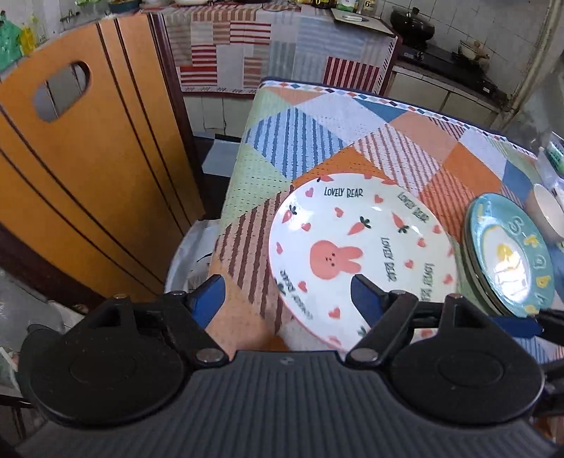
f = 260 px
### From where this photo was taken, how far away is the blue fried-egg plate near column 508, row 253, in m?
0.269

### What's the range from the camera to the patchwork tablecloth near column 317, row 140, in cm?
37.2

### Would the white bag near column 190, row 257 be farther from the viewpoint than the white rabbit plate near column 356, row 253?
yes

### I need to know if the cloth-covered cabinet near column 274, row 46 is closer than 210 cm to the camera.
yes

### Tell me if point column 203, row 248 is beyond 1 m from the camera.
no

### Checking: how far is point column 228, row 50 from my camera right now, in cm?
100.3

